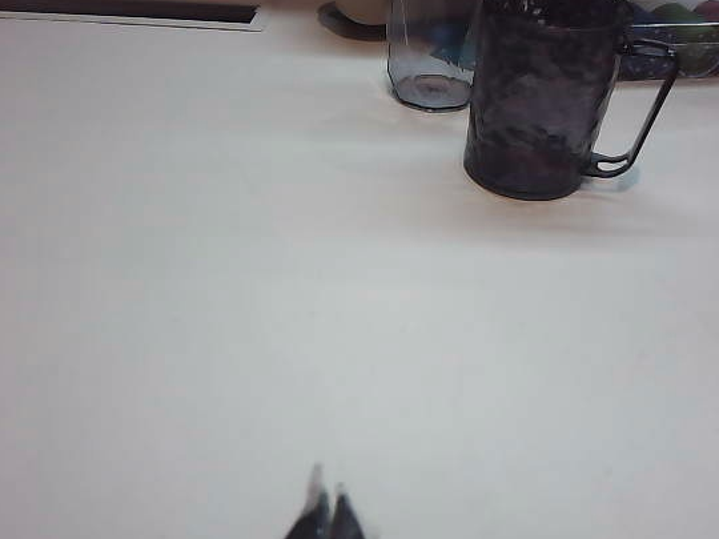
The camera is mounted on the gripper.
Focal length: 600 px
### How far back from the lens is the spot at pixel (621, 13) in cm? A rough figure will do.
about 30 centimeters

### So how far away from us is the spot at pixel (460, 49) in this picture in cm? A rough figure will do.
about 40 centimeters

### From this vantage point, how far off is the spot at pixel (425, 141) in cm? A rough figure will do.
about 40 centimeters

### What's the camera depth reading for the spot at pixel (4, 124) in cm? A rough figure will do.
about 41 centimeters

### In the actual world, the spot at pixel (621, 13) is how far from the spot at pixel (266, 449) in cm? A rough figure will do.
about 27 centimeters

